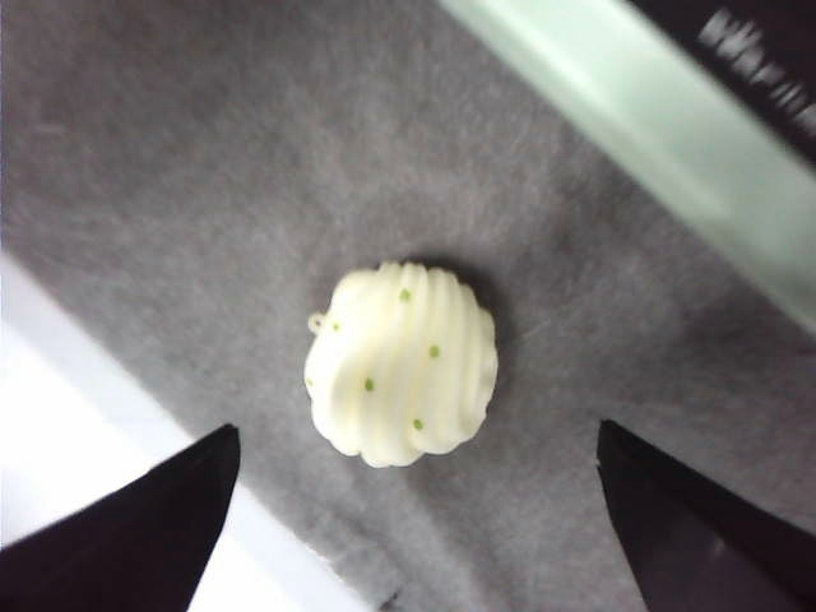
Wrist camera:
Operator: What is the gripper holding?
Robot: Nothing
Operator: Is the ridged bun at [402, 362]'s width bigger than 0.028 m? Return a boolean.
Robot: true
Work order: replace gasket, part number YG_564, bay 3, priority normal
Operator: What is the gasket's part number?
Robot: YG_564
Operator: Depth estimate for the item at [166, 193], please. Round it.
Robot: 0.18 m
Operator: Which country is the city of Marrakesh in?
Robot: Marrakesh is in Morocco.
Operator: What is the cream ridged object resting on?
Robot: A grey surface
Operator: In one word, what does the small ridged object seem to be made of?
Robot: Rubber
